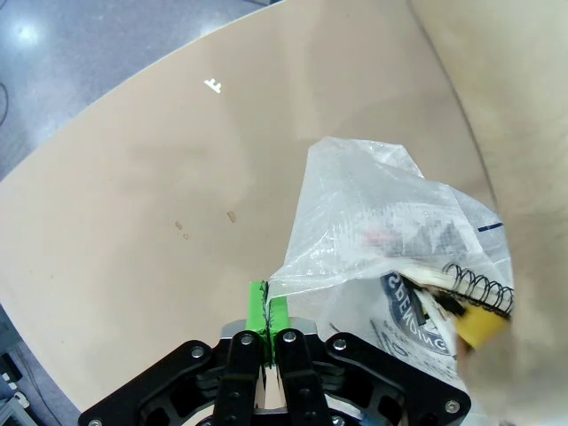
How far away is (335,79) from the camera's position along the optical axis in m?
0.321

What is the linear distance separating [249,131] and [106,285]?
243 mm

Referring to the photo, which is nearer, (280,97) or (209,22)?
(280,97)

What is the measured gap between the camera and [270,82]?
316 millimetres

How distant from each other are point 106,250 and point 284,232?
206mm

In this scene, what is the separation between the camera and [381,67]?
32.2cm

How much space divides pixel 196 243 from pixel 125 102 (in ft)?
0.574

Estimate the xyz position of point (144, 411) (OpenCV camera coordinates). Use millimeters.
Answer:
(-40, 55, 74)

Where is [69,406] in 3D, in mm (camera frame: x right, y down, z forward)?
(-1210, 1074, 1295)

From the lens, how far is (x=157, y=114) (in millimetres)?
312

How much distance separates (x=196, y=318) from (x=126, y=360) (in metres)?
0.122

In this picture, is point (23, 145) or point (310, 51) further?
point (23, 145)

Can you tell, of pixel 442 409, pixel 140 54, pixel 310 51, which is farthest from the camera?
pixel 140 54

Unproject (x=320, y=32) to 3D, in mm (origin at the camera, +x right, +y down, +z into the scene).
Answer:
(41, -202, 311)

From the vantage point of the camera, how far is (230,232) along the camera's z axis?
1.109ft

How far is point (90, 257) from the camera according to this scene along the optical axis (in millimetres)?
328

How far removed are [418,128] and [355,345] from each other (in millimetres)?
305

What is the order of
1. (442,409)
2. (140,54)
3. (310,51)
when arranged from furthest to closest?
(140,54) > (310,51) > (442,409)

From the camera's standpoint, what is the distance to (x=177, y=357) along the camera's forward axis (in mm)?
94

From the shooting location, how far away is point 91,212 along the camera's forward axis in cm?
32.1

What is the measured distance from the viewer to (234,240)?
1.115 ft

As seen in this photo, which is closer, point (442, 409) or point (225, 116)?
point (442, 409)

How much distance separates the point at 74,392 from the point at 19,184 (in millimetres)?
306
